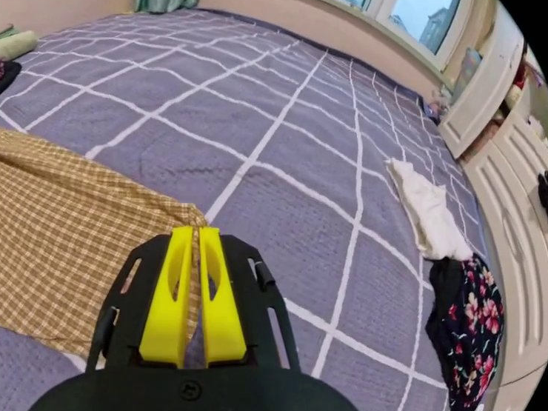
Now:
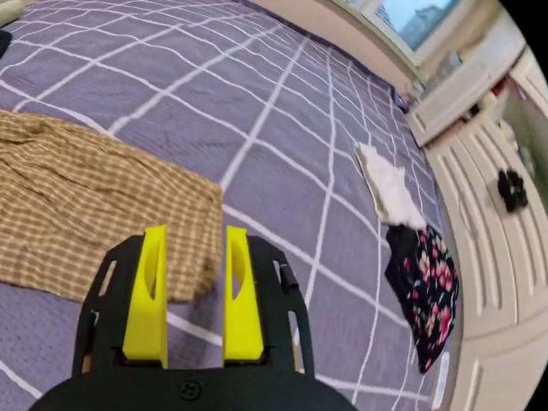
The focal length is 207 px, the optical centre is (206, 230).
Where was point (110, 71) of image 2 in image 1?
[99, 97]
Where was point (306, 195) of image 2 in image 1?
[323, 232]
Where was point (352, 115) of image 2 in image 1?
[381, 128]
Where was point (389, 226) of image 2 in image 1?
[433, 262]
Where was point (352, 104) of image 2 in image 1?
[380, 116]
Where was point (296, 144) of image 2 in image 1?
[312, 165]
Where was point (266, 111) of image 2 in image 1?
[273, 128]
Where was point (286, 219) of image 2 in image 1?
[292, 267]
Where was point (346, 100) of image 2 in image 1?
[373, 112]
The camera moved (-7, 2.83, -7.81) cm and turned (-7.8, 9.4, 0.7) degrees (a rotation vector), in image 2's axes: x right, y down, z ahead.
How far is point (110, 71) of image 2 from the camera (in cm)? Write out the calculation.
Match in image 1: (99, 97)
Lens distortion: too large to triangulate
Depth ≈ 34.2 cm
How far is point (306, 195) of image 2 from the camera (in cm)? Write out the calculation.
Match in image 1: (323, 232)
Lens distortion: too large to triangulate
Depth ≈ 36.4 cm
